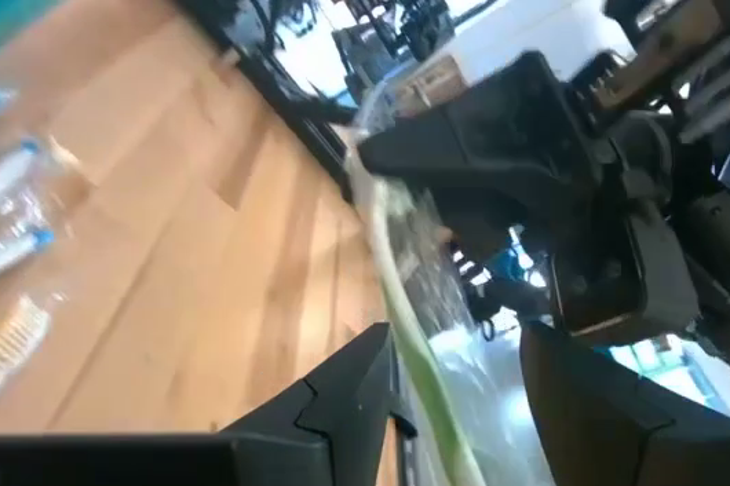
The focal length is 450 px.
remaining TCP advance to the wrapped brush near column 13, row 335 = 5.9 centimeters
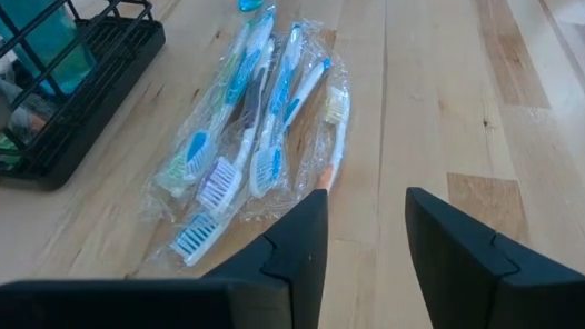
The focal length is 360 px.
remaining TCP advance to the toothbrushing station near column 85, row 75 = 13.2 centimeters
